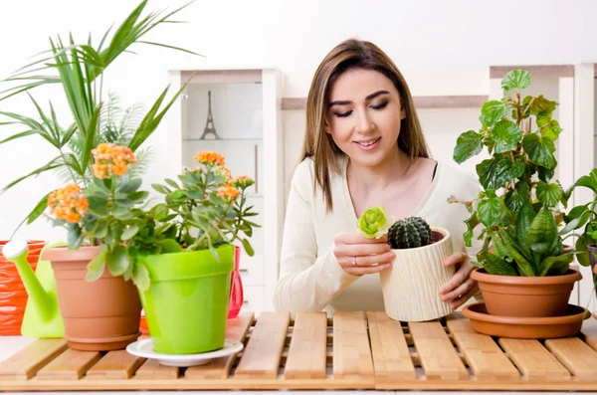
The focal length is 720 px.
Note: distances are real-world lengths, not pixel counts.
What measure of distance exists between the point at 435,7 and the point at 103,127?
209cm

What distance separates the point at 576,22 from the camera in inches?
167

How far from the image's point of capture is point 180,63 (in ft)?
14.9

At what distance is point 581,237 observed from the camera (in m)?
1.43

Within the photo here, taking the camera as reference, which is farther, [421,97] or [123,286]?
[421,97]

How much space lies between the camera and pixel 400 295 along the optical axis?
1.49m

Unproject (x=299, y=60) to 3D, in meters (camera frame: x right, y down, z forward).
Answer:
(0.01, -0.84, 4.39)

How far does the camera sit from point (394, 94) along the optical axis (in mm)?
2094

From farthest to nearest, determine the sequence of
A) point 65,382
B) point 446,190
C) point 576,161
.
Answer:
point 576,161 → point 446,190 → point 65,382

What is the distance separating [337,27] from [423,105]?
2.46 feet

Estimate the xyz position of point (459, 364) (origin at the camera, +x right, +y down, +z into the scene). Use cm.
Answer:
(25, 26, 114)

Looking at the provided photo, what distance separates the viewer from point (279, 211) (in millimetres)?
4148

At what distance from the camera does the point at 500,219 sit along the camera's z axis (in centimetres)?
137

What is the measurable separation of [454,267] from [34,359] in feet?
2.76

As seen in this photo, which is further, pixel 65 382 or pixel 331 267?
pixel 331 267

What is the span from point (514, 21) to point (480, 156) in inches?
33.2

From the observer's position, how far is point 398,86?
2168 millimetres

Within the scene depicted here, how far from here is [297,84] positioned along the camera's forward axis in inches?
172

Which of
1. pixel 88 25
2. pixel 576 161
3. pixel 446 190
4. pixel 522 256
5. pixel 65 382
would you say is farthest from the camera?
pixel 88 25

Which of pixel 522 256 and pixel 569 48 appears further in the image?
pixel 569 48

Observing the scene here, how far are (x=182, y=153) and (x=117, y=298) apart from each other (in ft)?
9.89

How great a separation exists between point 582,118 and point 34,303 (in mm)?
3273

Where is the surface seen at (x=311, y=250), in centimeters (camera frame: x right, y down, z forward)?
(4, 17, 231)
